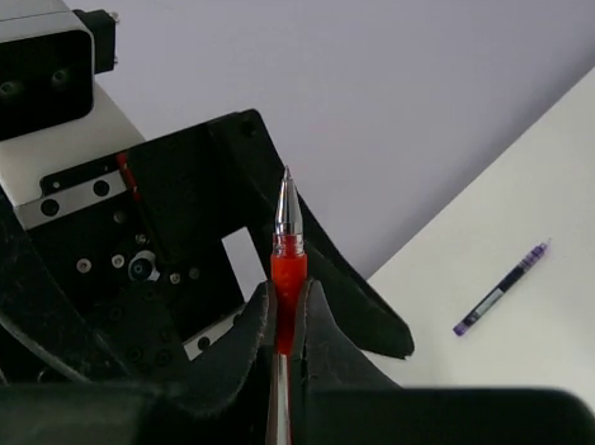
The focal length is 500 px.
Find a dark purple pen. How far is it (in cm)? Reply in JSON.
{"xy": [538, 252], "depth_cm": 45.2}
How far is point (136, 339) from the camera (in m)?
0.183
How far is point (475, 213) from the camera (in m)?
0.567
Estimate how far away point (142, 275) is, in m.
0.195
